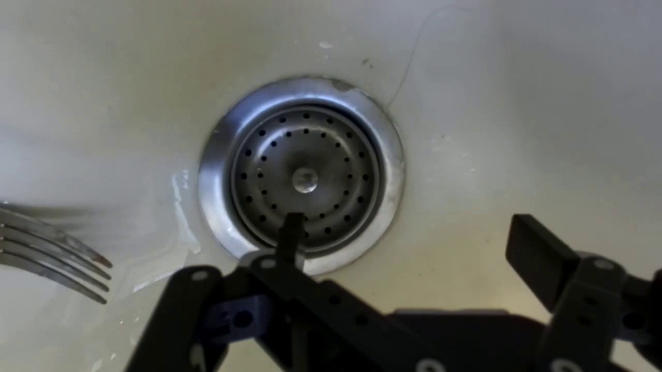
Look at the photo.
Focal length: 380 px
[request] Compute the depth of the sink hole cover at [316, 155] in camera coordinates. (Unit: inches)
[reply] Close to 7.9 in.
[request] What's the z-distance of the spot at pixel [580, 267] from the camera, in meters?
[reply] The depth is 0.113 m.
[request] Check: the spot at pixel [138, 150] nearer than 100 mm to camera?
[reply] No
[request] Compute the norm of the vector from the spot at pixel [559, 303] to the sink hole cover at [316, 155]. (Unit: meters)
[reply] Looks like 0.135 m.
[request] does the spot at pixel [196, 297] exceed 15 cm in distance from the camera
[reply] No
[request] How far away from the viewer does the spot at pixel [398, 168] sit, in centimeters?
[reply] I'd estimate 21.3 cm.
